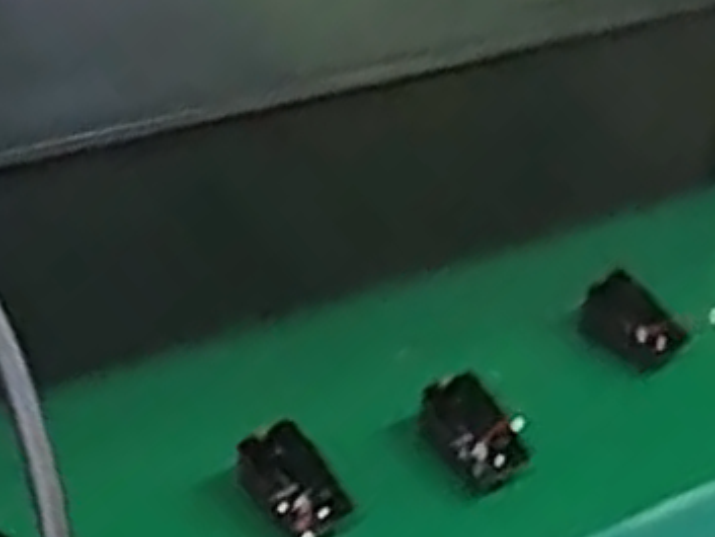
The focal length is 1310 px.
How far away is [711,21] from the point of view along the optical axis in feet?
4.911

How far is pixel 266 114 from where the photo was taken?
1126mm

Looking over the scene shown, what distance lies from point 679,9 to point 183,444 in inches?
34.18

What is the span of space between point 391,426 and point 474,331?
0.334 ft

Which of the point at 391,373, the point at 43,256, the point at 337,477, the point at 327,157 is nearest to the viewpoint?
the point at 337,477

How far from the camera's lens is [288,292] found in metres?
1.126

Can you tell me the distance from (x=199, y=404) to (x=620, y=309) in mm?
304

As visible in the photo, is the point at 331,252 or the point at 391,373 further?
the point at 331,252

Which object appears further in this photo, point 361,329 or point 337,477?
point 361,329

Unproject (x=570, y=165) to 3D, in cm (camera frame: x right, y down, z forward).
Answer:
(23.5, -11.6, 150.4)

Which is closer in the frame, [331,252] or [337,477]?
[337,477]

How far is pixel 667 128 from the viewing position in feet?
5.275

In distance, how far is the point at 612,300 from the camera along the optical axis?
3.044 ft

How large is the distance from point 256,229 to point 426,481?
0.374 m

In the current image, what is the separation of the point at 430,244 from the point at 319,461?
51.9cm

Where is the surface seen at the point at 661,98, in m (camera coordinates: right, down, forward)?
(0.344, -0.195, 1.551)

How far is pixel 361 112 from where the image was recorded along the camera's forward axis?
116.2 centimetres

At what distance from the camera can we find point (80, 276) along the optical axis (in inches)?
40.88

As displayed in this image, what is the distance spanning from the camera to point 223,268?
1.094m

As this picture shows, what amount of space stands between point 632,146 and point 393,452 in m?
0.880

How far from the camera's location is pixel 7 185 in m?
1.011

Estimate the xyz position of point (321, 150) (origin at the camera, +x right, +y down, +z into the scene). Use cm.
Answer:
(-3.3, -10.1, 113.1)

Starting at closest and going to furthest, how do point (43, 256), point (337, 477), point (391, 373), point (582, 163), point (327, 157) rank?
point (337, 477) → point (391, 373) → point (43, 256) → point (327, 157) → point (582, 163)
